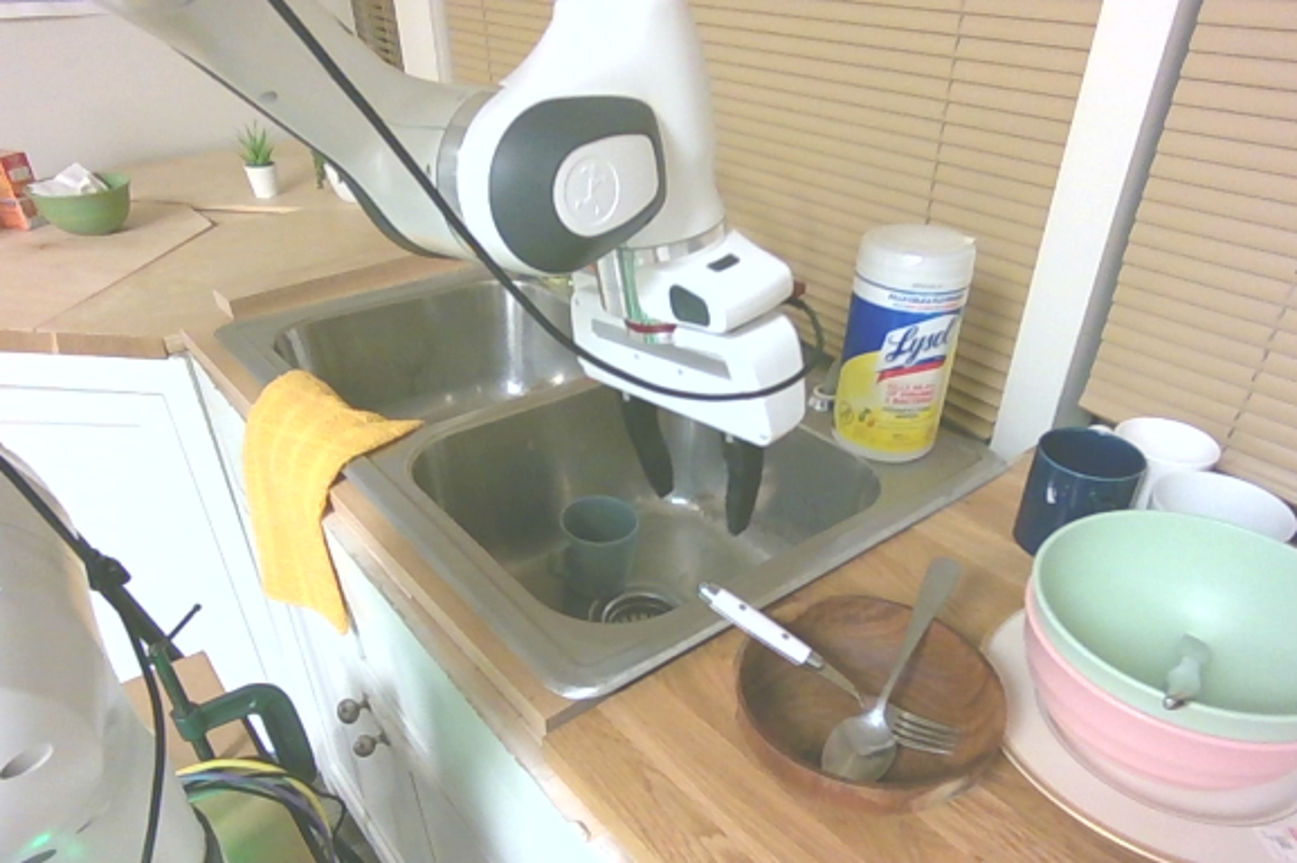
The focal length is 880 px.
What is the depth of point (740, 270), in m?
0.52
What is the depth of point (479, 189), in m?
0.44
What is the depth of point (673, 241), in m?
0.52
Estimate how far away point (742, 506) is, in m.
0.63
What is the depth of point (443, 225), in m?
0.48
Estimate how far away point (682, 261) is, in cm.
52.4
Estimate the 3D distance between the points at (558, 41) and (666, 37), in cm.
5.8
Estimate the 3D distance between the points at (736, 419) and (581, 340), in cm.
16.0
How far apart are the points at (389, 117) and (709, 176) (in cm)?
18.2
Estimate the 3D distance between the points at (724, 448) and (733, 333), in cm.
10.0
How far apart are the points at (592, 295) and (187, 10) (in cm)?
30.3
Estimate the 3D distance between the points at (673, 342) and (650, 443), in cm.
11.5
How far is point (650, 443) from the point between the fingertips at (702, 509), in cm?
6.4
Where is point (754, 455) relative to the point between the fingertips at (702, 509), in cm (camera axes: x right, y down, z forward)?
3.0, -3.4, -7.5
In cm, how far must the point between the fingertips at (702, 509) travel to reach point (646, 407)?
8.9
